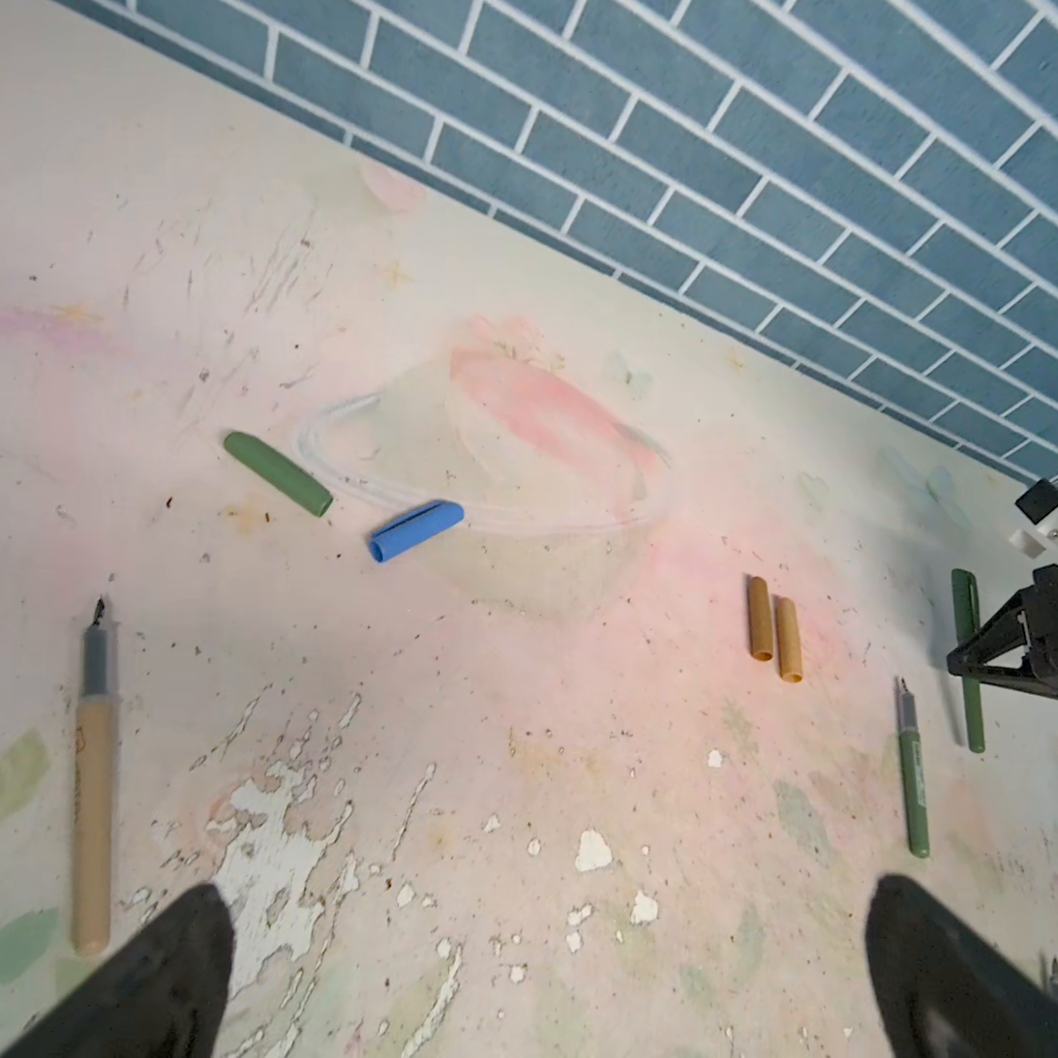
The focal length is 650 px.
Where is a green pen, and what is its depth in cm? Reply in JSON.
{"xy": [908, 705], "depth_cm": 47.9}
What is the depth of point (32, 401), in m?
0.309
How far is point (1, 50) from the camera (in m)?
0.406
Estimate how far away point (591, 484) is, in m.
0.450
